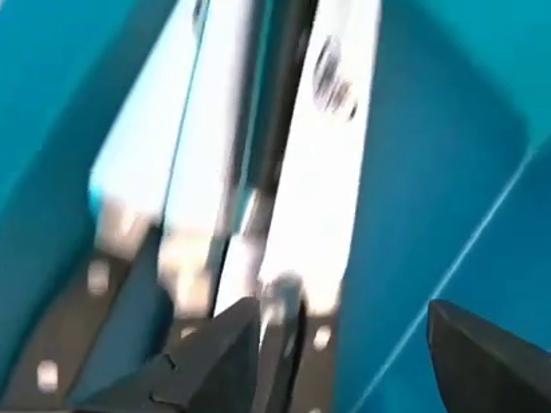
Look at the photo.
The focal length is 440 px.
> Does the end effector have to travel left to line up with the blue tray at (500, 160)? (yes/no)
No.
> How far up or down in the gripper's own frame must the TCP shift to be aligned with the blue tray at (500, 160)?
Up by 0.024 m.
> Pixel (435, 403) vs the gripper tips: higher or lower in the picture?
Lower.
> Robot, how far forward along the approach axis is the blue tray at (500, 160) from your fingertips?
0.103 m.
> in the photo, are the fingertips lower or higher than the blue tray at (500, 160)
Lower.
